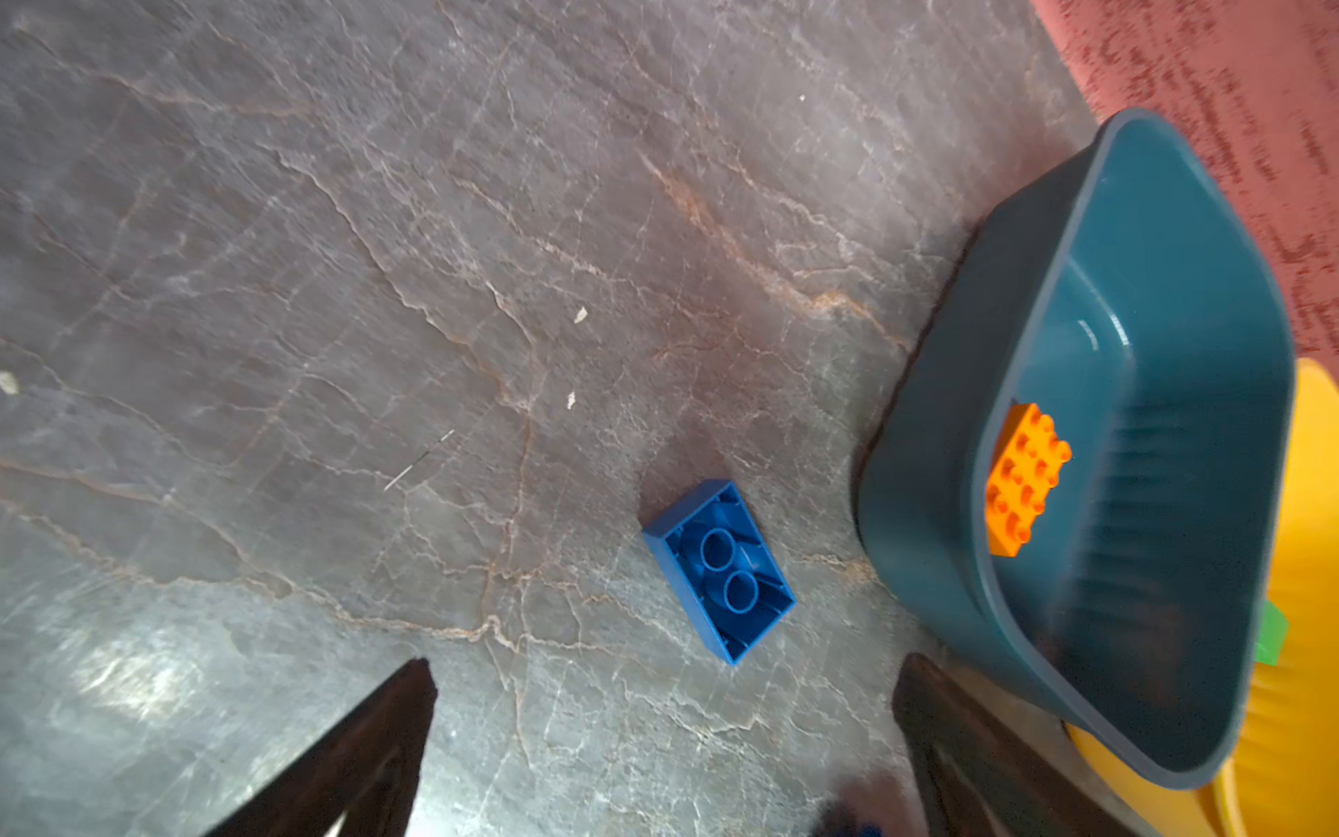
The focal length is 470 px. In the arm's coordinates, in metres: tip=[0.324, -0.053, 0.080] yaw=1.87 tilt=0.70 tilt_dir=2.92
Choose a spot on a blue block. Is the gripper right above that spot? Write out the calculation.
Blue block: at (704, 538)
Going straight down, the gripper lands at: (578, 601)
Error right in the image ~ 0.036 m
Error up in the image ~ 0.020 m
Image right, in the arm's axes = (cos(yaw), sin(yaw)) = (cos(1.87), sin(1.87)) = (-0.295, 0.956)
Image up, in the arm's axes = (-sin(yaw), cos(yaw)) = (-0.956, -0.295)
Move = error right * image right + error up * image up = 0.036 * (-0.295, 0.956) + 0.020 * (-0.956, -0.295) = (-0.030, 0.029) m
Target = tip + move = (0.324, -0.053) + (-0.030, 0.029) = (0.294, -0.024) m
Distance to move = sqrt((-0.030)**2 + 0.029**2) = 0.042 m
Lined up (within 0.02 m)? 0.042 >= 0.02, so no
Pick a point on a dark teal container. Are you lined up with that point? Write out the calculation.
Dark teal container: at (1113, 315)
Going straight down, the gripper lands at: (578, 601)
Error right in the image ~ 0.315 m
Error up in the image ~ 0.128 m
Image right, in the arm's axes = (cos(yaw), sin(yaw)) = (cos(1.87), sin(1.87)) = (-0.295, 0.956)
Image up, in the arm's axes = (-sin(yaw), cos(yaw)) = (-0.956, -0.295)
Move = error right * image right + error up * image up = 0.315 * (-0.295, 0.956) + 0.128 * (-0.956, -0.295) = (-0.215, 0.263) m
Target = tip + move = (0.324, -0.053) + (-0.215, 0.263) = (0.109, 0.210) m
Distance to move = sqrt((-0.215)**2 + 0.263**2) = 0.340 m
Lined up (within 0.02 m)? 0.340 >= 0.02, so no
